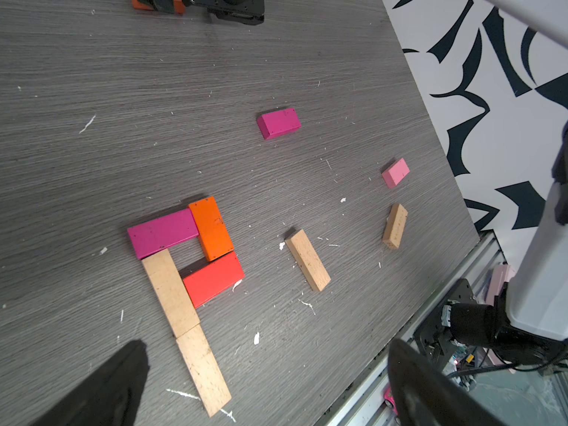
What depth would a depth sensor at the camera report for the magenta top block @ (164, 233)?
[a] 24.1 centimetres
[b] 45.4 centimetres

[a] 24.1 centimetres

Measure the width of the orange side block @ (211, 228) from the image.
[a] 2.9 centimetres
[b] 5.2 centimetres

[a] 2.9 centimetres

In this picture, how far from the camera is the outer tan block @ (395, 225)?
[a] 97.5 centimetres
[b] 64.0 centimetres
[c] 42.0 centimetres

[c] 42.0 centimetres

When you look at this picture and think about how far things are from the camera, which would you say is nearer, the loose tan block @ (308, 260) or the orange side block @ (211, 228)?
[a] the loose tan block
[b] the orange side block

[b] the orange side block

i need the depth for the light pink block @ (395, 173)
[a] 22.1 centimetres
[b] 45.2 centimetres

[b] 45.2 centimetres

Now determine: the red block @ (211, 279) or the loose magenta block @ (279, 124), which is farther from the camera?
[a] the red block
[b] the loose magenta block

[b] the loose magenta block

